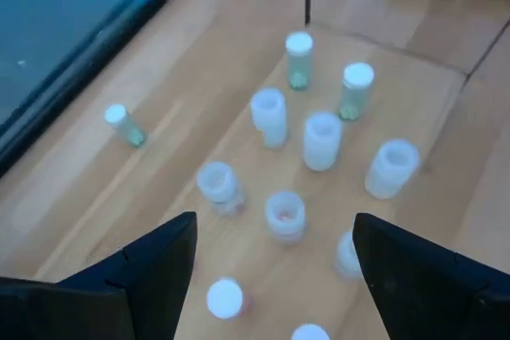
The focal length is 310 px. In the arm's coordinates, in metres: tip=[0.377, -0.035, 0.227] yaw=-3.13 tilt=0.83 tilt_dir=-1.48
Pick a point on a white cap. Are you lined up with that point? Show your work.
White cap: at (225, 294)
Spot straight below the gripper: (278, 297)
Offset right in the picture ≈ -0.038 m
Offset up in the picture ≈ -0.006 m
Picture right, in the arm's axes = (cos(yaw), sin(yaw)) = (cos(-3.13), sin(-3.13)) = (-1.000, -0.012)
Picture up, in the arm's axes = (-sin(yaw), cos(yaw)) = (0.012, -1.000)
Move = offset right * picture right + offset up * picture up = -0.038 * (-1.000, -0.012) + (-0.006) * (0.012, -1.000) = (0.038, 0.006) m
New position = tip + move = (0.377, -0.035) + (0.038, 0.006) = (0.415, -0.029) m
Distance to move = sqrt(0.038^2 + 0.006^2) = 0.038 m
Lined up (within 0.02 m)? 0.038 >= 0.02, so no
